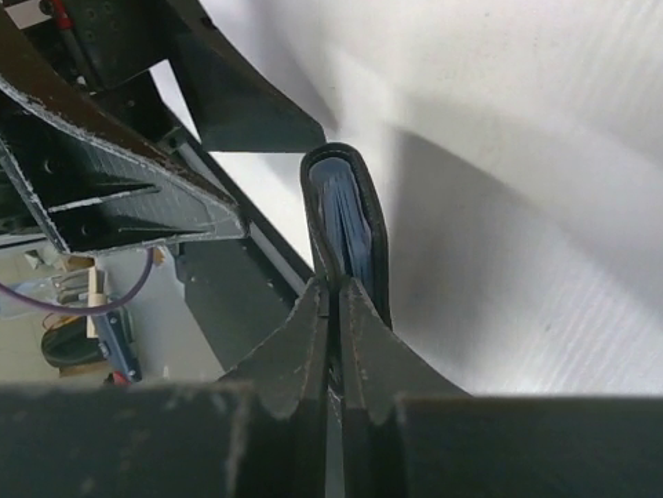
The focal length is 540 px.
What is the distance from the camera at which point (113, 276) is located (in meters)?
0.777

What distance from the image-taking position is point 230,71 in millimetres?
245

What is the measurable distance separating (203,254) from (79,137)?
0.247m

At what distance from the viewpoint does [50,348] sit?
265.7 cm

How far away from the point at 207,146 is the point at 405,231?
4.75 inches

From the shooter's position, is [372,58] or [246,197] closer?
[372,58]

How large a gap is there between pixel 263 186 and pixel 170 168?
0.136m

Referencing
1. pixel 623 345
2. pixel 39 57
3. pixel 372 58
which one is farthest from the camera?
pixel 372 58

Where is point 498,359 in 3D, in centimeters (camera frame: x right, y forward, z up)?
(6.1, 19.6, -4.0)

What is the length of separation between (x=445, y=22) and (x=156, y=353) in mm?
563

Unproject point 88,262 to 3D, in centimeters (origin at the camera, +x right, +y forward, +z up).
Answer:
(-39.7, 88.7, -2.2)

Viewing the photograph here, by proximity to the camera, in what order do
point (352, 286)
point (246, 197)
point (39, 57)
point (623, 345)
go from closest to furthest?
point (352, 286) < point (623, 345) < point (39, 57) < point (246, 197)

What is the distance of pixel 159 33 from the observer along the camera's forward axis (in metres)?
0.252

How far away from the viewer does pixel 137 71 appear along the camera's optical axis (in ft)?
0.804

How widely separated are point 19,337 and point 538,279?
3.238 meters

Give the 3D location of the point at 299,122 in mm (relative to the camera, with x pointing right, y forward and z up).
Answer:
(-15, 246, 58)

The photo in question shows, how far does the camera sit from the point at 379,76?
21.8 cm

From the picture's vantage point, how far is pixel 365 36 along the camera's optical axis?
219mm

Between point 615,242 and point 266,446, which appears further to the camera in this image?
point 615,242

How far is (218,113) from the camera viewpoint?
264 mm

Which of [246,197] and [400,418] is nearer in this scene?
[400,418]

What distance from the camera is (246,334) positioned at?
0.391 m
